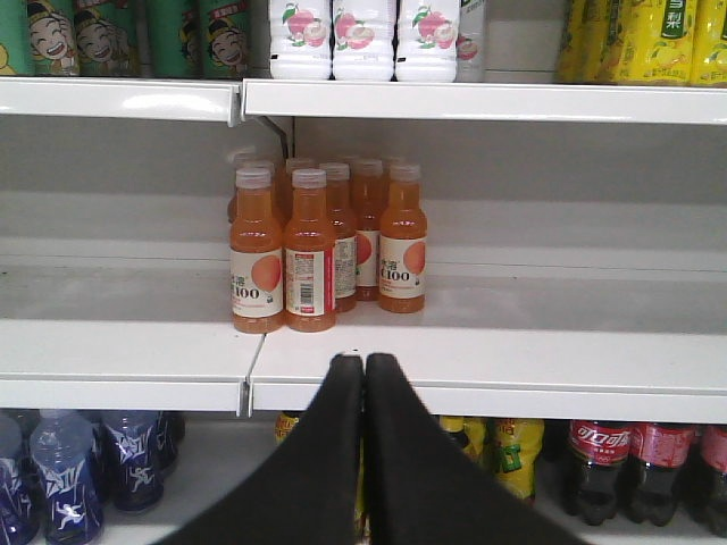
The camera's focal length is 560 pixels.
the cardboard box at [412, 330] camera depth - No cardboard box visible
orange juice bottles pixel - [306, 250]
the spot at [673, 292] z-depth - 853 millimeters
